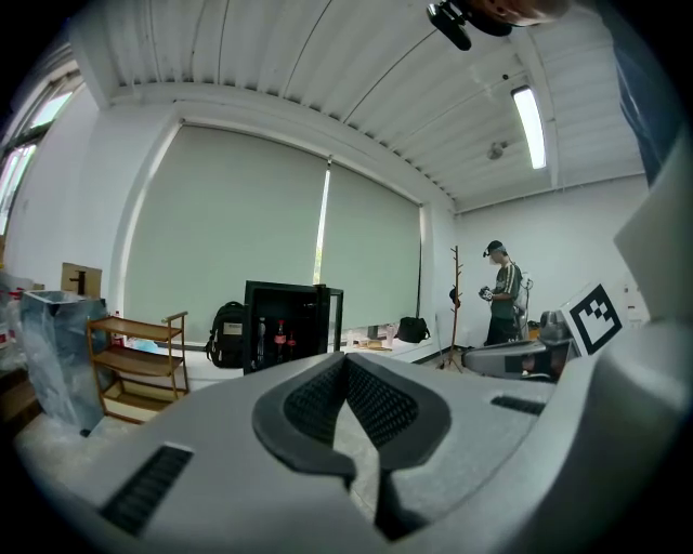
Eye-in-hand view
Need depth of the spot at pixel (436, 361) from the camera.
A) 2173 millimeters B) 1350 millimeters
A
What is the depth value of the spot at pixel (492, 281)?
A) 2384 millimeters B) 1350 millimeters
A
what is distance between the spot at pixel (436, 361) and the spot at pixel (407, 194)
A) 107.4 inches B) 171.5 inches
A
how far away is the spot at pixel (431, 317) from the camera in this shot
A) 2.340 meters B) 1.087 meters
A
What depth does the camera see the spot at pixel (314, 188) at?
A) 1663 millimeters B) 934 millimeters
A
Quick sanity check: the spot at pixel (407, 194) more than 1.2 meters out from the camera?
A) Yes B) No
A
